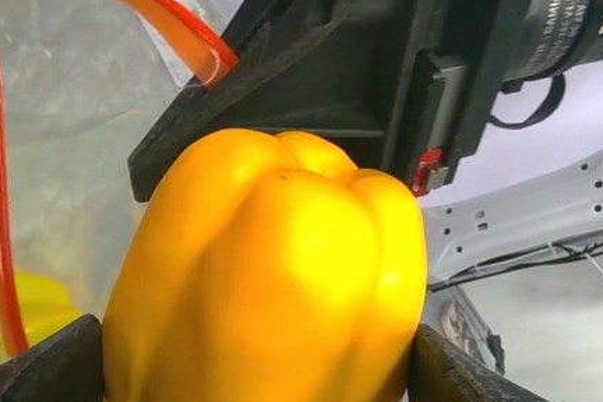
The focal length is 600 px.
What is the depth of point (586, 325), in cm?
111.5
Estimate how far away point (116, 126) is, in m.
0.507
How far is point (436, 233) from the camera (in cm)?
51.4
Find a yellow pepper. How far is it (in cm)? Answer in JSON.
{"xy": [261, 317], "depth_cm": 11.0}
